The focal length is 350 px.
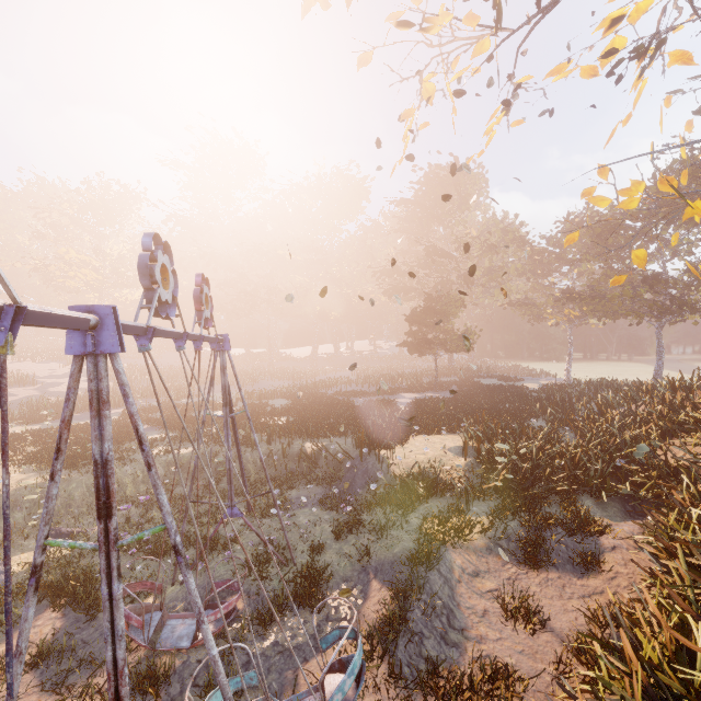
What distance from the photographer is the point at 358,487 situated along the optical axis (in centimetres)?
1300

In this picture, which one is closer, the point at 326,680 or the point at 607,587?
the point at 326,680

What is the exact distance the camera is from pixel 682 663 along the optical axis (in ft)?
14.3

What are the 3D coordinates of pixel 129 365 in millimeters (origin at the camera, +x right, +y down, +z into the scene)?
(-30619, 2051, 48625)

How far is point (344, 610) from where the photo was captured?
7.87 meters

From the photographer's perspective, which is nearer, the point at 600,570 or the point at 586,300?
the point at 600,570

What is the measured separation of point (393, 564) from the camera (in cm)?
883

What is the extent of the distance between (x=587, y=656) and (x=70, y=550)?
13.1 meters

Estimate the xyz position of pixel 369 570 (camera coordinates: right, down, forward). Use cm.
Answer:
(49, 562, 898)

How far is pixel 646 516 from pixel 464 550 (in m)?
5.45

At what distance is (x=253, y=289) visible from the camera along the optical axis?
52.8m

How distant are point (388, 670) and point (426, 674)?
0.72 m

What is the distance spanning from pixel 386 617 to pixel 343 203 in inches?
2504

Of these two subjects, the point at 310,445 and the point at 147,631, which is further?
the point at 310,445

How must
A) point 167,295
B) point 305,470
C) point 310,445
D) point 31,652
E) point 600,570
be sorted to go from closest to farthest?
point 167,295 < point 31,652 < point 600,570 < point 305,470 < point 310,445

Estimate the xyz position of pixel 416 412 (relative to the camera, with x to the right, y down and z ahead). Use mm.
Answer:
(4304, 4020, 22766)

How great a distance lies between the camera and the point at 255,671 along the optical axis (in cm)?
553

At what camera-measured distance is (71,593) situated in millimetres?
8477

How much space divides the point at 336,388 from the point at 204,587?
97.5 feet

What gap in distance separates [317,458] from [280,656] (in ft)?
32.2

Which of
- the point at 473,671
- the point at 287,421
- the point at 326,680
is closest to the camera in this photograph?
the point at 326,680

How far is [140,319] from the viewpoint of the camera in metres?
78.1

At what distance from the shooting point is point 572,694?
4875mm
